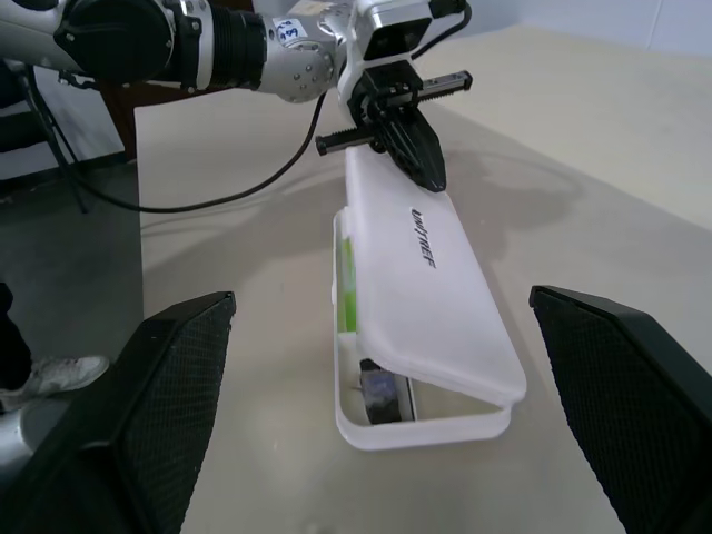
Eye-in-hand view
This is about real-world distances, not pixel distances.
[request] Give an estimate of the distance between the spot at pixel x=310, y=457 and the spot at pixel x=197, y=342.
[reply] 15.4 centimeters.
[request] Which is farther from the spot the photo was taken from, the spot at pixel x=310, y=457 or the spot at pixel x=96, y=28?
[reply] The spot at pixel x=96, y=28.
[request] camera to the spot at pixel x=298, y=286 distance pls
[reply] 31.0 centimeters.
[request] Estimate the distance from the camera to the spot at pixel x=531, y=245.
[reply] 31.6 centimeters.
